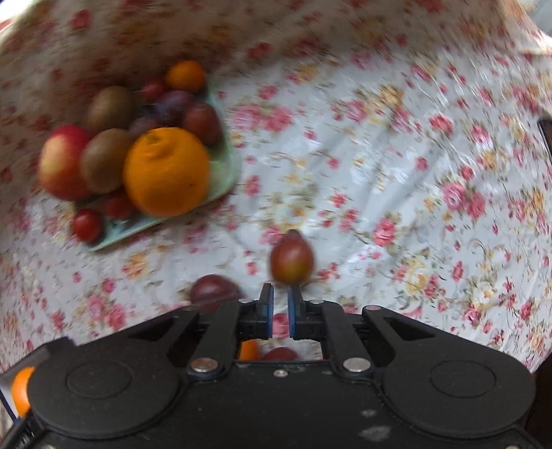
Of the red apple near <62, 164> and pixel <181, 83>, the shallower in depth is the red apple near <62, 164>.
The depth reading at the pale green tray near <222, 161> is 20.6 centimetres.
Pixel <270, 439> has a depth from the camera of 3.5 centimetres.
